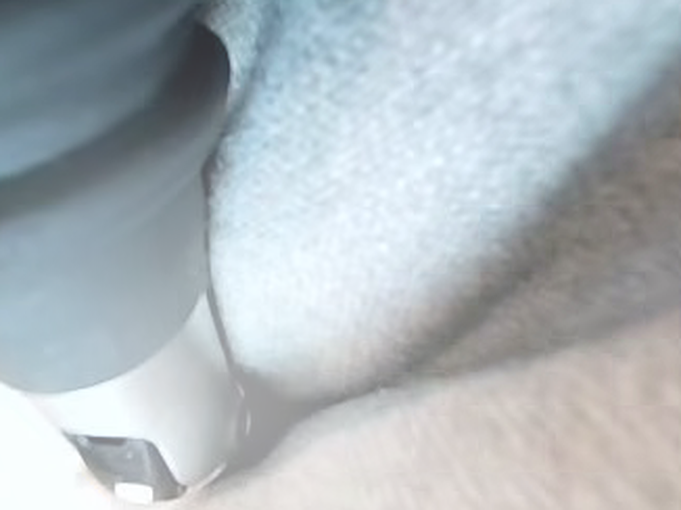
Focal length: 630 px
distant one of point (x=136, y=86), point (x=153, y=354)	point (x=153, y=354)
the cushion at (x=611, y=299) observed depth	0.07 m
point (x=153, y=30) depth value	0.06 m
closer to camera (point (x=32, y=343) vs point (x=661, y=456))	point (x=661, y=456)
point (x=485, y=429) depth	0.07 m
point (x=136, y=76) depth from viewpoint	0.06 m
